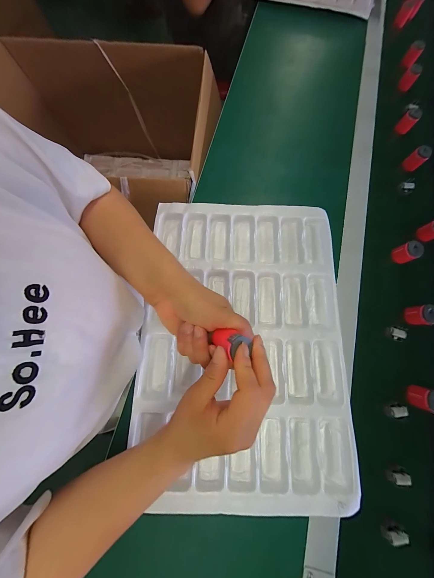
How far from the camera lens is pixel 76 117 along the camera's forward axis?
2.226 feet

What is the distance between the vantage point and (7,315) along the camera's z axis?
0.571ft

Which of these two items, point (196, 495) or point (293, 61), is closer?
point (196, 495)

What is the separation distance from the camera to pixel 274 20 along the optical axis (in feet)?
1.66

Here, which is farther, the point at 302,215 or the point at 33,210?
the point at 302,215

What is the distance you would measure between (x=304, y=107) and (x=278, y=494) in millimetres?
707

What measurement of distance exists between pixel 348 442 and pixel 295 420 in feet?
0.25

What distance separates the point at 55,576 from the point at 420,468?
1.610 ft

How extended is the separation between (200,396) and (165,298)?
0.10m

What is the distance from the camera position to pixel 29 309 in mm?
182

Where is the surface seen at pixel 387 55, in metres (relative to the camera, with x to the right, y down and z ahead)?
(0.486, -0.670, 0.562)

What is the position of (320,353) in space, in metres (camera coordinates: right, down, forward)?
(0.171, 0.101, 0.380)

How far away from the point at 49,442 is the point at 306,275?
0.37 meters

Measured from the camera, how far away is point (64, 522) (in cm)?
26.1

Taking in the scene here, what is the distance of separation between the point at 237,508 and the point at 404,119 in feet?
2.48

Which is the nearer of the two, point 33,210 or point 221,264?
point 33,210

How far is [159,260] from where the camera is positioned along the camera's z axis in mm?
270

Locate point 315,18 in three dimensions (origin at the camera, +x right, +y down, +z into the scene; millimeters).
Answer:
(256, -701, 504)

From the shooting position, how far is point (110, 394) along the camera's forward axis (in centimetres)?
27.3

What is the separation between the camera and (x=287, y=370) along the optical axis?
14.39 inches

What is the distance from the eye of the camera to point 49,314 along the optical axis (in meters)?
0.19

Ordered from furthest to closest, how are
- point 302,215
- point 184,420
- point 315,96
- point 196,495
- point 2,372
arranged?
point 315,96 → point 302,215 → point 196,495 → point 184,420 → point 2,372

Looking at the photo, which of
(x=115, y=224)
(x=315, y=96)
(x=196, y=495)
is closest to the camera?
(x=115, y=224)
